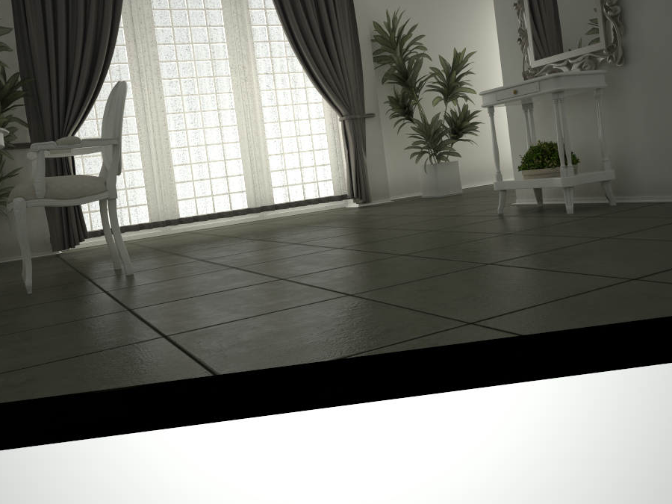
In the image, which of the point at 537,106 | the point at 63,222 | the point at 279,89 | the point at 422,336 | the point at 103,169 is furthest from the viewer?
the point at 279,89

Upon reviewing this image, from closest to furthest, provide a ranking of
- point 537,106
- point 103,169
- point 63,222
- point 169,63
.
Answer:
point 103,169, point 537,106, point 63,222, point 169,63

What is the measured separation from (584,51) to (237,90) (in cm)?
341

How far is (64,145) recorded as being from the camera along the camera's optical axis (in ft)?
10.7

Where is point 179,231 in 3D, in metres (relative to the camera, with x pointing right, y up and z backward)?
(-1.52, 0.20, -6.40)

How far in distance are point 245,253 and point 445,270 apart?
1.69 metres

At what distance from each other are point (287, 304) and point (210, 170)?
4.26m

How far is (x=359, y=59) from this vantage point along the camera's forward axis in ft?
22.0

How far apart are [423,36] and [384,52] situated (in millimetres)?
609

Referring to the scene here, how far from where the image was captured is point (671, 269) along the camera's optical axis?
6.48ft

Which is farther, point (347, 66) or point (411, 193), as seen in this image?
point (411, 193)

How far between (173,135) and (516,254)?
4.23 meters

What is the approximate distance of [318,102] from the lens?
6.63 m

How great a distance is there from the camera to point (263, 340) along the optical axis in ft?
5.69

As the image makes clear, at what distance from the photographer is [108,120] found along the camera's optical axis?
148 inches

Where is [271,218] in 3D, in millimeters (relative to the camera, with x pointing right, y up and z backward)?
(-671, 349, -6829)

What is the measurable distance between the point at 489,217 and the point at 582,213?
1.98 ft

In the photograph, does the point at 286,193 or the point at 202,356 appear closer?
the point at 202,356

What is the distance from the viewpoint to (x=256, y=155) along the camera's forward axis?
6449 millimetres

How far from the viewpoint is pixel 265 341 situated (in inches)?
67.6

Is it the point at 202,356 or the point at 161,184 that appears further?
the point at 161,184

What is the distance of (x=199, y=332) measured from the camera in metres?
1.92

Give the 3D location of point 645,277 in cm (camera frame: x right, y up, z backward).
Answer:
(88, -7, -191)
